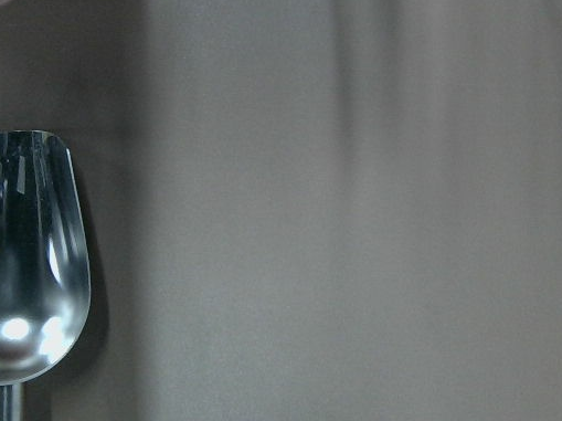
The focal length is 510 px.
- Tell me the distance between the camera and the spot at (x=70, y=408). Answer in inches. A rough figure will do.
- 13 inches
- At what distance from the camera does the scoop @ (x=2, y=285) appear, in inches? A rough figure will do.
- 11 inches
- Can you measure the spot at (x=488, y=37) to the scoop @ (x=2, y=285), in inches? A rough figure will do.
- 13 inches
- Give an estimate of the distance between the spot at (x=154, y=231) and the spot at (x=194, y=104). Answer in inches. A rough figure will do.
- 3 inches
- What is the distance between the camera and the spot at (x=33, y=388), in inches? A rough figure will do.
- 13 inches
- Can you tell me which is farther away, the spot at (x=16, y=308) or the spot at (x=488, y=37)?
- the spot at (x=488, y=37)
